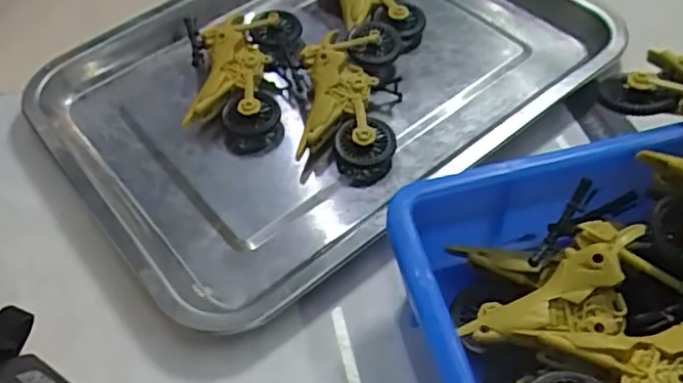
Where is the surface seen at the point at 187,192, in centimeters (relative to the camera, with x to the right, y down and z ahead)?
(-9.5, 0.1, 37.9)

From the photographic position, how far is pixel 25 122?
39.5cm

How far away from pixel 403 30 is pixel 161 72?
0.589ft

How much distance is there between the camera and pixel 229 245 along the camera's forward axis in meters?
0.353

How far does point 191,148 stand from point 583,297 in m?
0.251

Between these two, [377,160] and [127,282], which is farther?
[377,160]

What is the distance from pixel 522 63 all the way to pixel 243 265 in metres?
0.242

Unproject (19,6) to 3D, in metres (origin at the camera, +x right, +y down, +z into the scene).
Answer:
(-0.284, -0.163, 0.541)

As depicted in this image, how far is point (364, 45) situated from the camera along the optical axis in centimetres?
42.0

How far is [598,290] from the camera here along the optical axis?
275 millimetres

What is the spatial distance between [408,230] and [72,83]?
0.276 metres

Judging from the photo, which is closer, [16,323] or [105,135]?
[16,323]

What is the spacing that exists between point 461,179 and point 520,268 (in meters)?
0.055

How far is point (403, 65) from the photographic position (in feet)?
1.428

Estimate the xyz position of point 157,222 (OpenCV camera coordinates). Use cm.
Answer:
(-10.9, 1.8, 36.4)

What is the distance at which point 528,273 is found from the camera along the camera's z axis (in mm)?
300

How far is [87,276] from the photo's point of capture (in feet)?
1.127

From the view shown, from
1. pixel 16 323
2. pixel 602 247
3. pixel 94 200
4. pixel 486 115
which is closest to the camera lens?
pixel 16 323

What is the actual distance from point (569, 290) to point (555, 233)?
0.032 meters

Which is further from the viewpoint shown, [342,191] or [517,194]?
[342,191]

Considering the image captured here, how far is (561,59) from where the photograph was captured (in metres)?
0.430

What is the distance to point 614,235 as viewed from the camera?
28.3cm

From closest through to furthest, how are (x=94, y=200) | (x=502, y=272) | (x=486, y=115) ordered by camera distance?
1. (x=502, y=272)
2. (x=94, y=200)
3. (x=486, y=115)
